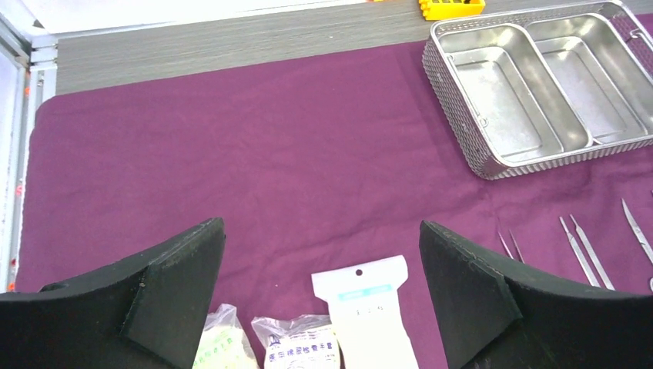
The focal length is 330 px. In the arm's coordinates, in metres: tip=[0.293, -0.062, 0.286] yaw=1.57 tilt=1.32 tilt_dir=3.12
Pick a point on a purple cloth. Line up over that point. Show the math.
Purple cloth: pixel (303, 147)
Spot straight below the gripper: (308, 299)
Error right in the picture ≈ -0.012 m
Error up in the picture ≈ 0.202 m
Picture right, in the arm's axes = (cos(yaw), sin(yaw)) = (cos(1.57), sin(1.57)) = (0.001, 1.000)
Picture up, in the arm's axes = (-sin(yaw), cos(yaw)) = (-1.000, 0.001)
Move = error right * picture right + error up * picture up = -0.012 * (0.001, 1.000) + 0.202 * (-1.000, 0.001) = (-0.202, -0.012) m
New position = tip + move = (0.293, -0.062) + (-0.202, -0.012) = (0.091, -0.074) m
Distance to move = sqrt((-0.202)^2 + (-0.012)^2) = 0.202 m
Lined up before moving (within 0.02 m)? 0.202 >= 0.02, so no
